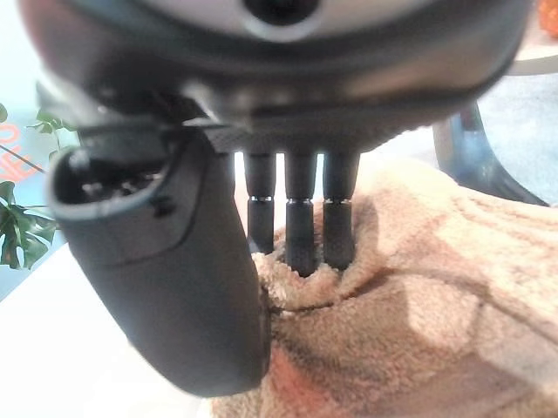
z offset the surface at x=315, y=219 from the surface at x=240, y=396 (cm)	2.8
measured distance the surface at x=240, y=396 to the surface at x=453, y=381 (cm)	6.6
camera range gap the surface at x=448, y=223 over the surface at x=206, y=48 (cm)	6.6
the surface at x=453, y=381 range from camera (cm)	7.9
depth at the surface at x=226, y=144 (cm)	6.5
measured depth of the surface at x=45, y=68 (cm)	4.2
